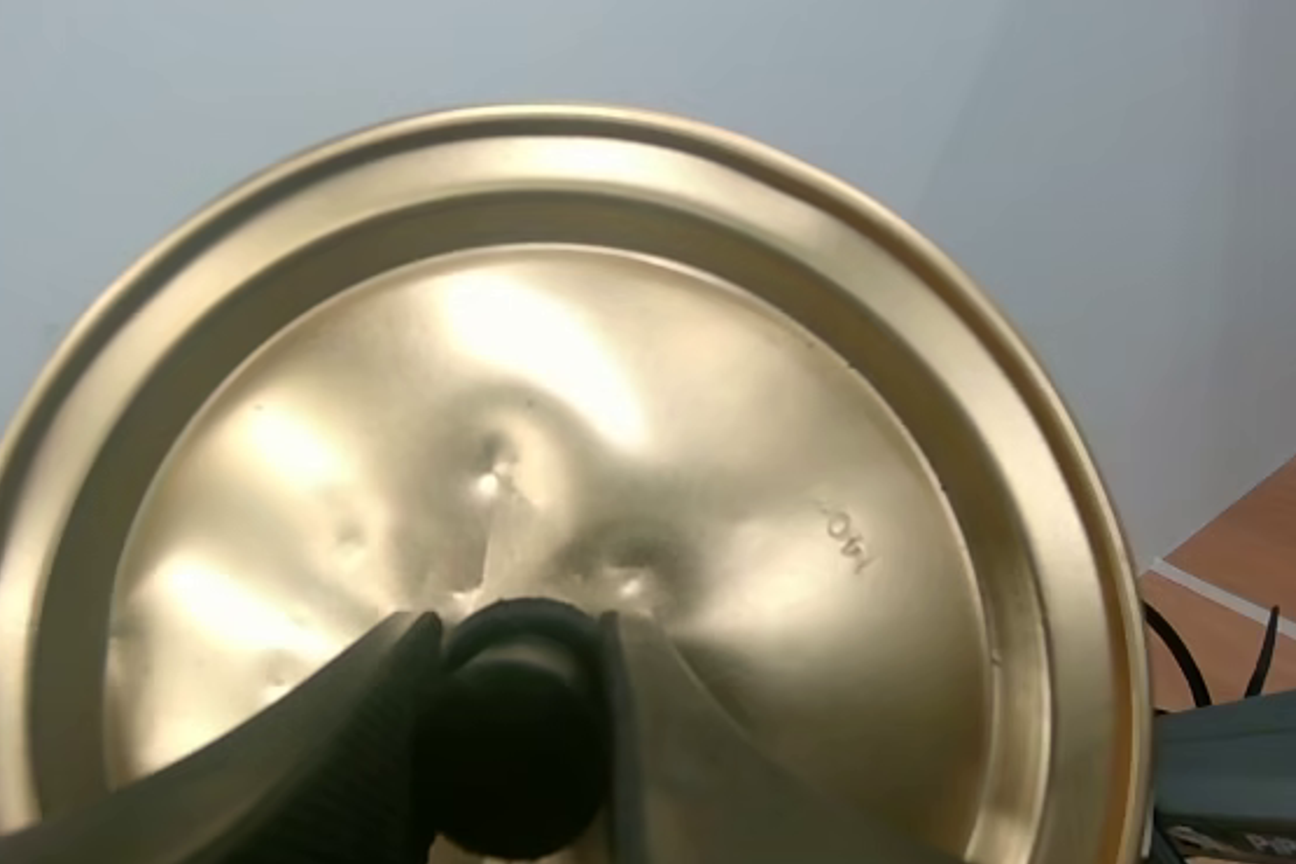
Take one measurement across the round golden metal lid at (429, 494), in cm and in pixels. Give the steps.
True size ≈ 16.9 cm
Opposite edges: (6, 443), (1130, 580)
Apparent size = √((1130 − 6)² + (580 − 443)²) = 1132 px
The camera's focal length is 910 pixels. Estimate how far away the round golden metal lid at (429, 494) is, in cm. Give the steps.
Distance = focal length × true size ÷ apparent size = 910 × 16.9 ÷ 1132 = 13.6 cm
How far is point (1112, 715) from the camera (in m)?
0.128
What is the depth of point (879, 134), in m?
0.500
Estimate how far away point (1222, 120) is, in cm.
59.0
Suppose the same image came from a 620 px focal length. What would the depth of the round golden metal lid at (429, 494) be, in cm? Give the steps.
Distance = focal length × true size ÷ apparent size = 620 × 16.9 ÷ 1132 = 9.3 cm
